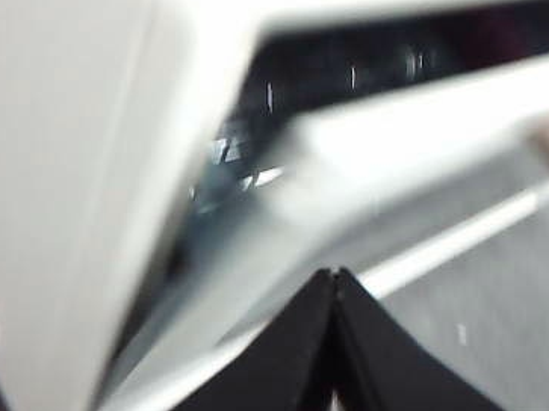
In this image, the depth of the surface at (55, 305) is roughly 18.4 cm.
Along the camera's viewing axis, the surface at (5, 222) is 19.4 cm out.
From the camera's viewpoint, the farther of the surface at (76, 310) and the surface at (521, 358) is the surface at (521, 358).
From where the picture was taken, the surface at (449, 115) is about 15.6 cm away.
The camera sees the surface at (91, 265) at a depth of 16.0 cm.
